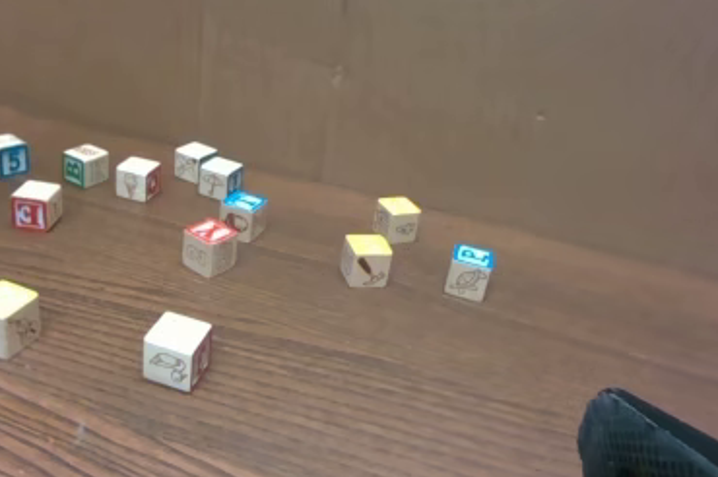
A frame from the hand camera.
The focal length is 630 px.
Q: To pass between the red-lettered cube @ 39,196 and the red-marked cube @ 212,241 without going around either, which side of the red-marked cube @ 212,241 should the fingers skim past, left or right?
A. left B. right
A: A
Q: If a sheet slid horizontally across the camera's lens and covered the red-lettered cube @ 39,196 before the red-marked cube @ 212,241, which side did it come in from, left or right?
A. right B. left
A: B
